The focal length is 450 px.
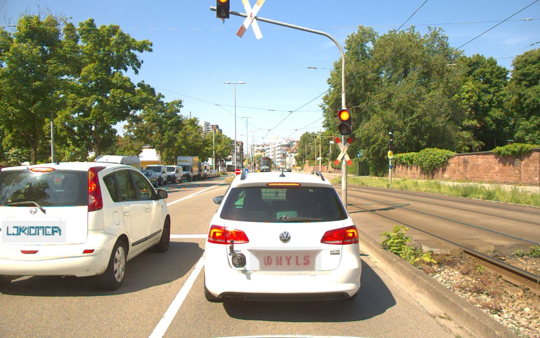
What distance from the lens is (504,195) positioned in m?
16.7

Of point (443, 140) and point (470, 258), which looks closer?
point (470, 258)

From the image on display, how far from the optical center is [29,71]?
24087 mm

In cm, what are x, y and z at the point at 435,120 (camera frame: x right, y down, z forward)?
(1775, -485, 5012)

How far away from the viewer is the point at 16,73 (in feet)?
73.1

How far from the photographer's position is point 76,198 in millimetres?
5642

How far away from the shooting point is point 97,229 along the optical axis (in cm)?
530

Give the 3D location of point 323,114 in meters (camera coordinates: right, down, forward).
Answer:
(6.60, -6.60, 61.13)

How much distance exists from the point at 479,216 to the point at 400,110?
42.4m

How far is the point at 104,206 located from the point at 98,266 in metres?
0.68

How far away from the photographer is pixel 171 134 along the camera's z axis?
53.4m

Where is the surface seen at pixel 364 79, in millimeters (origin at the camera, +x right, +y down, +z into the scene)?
(10951, -10028, 55382)

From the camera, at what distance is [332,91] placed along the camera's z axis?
60.1 metres

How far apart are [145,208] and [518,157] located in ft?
82.7

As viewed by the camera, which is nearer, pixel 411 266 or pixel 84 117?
pixel 411 266

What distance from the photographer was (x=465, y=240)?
332 inches

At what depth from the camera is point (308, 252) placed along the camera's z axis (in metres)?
4.47

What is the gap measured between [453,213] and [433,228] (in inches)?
128

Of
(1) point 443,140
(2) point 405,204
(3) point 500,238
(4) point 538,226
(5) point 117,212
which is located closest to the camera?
(5) point 117,212

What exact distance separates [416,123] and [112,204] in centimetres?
4852

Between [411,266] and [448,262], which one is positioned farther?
[448,262]

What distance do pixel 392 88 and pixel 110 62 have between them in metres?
30.3

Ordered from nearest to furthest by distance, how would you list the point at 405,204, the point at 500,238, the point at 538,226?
1. the point at 500,238
2. the point at 538,226
3. the point at 405,204
